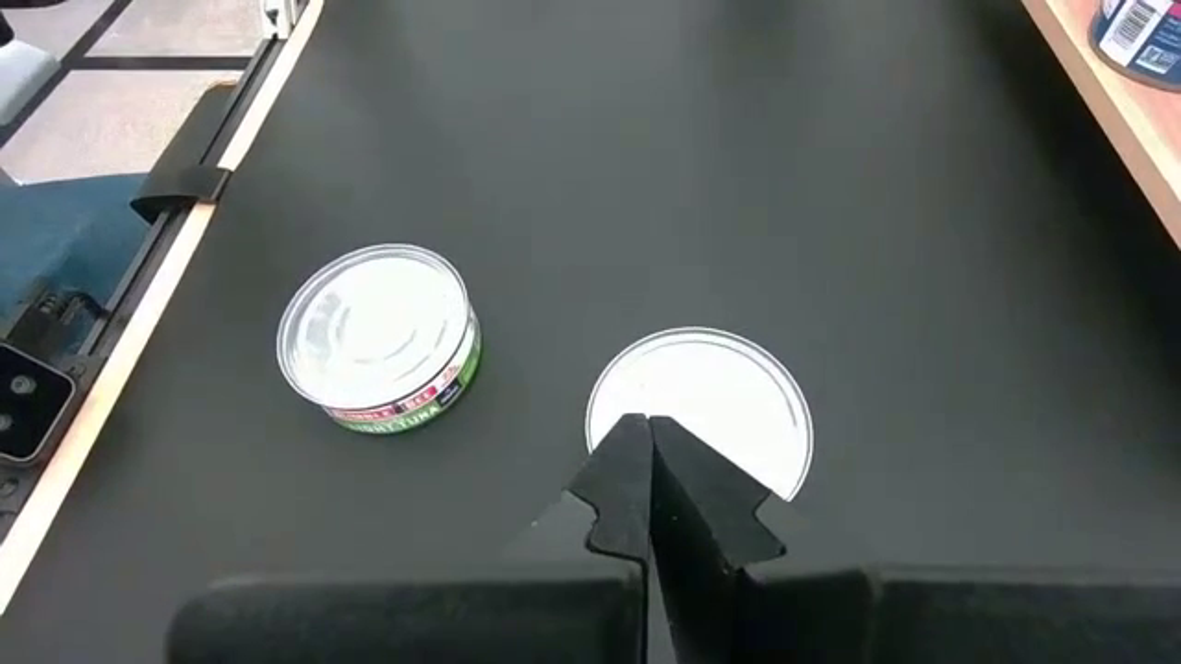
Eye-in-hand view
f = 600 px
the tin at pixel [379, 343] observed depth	260 mm.
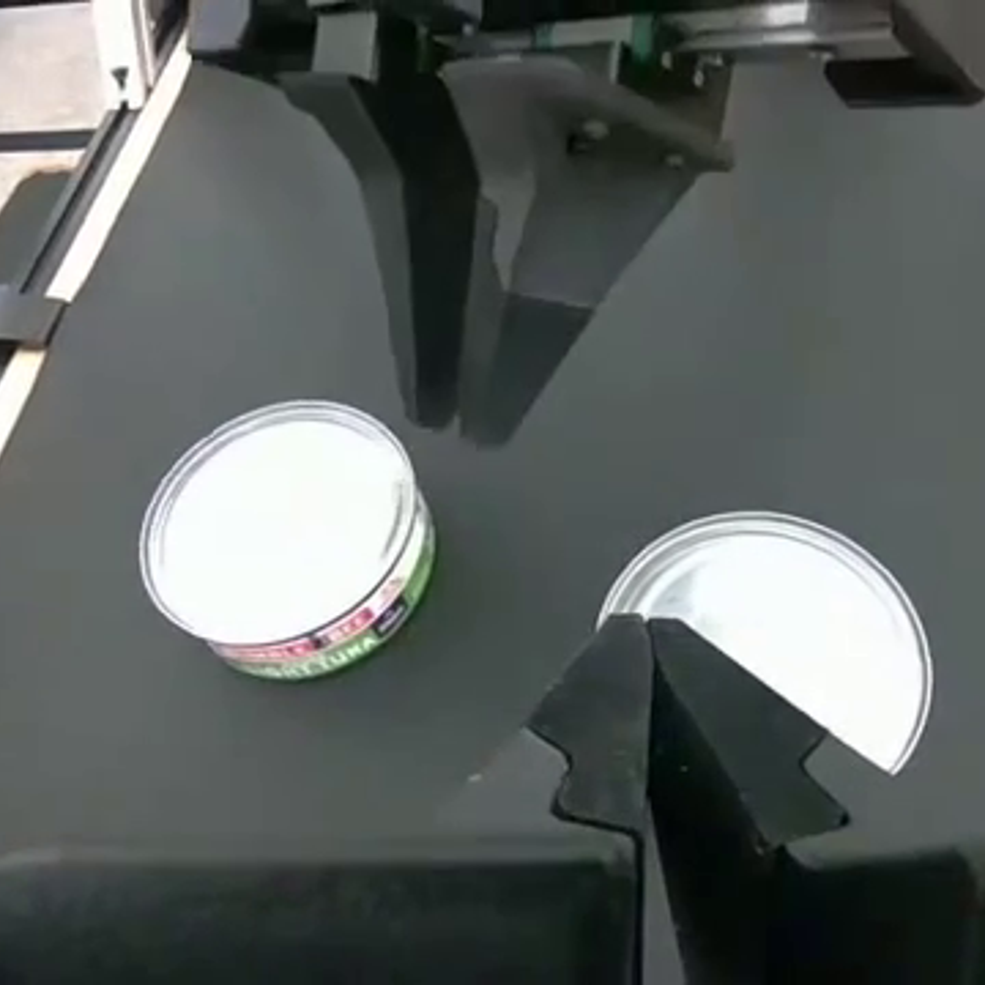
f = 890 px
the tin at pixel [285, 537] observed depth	267 mm.
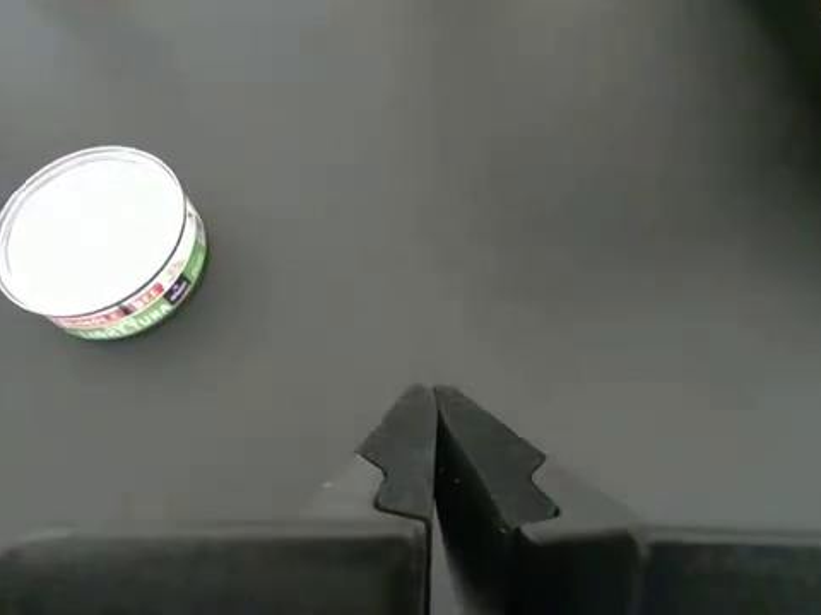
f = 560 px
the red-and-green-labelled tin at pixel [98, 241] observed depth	238 mm.
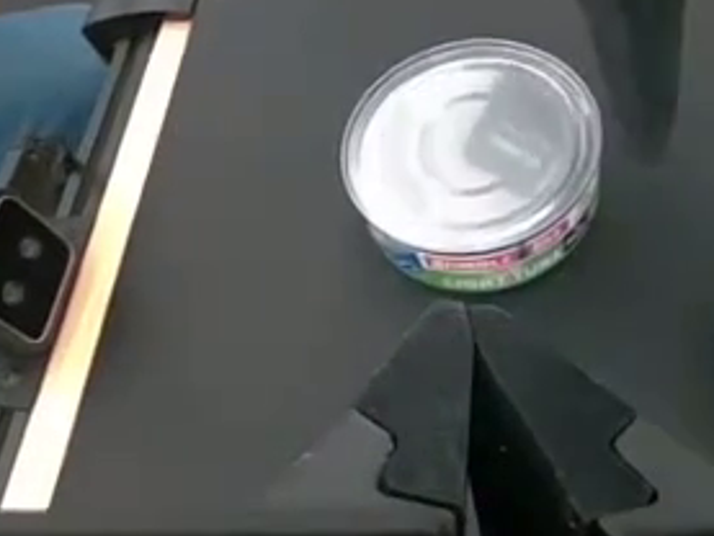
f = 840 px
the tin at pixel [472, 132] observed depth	279 mm.
